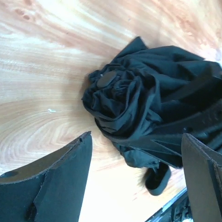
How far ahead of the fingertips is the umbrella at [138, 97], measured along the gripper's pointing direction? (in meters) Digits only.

0.050

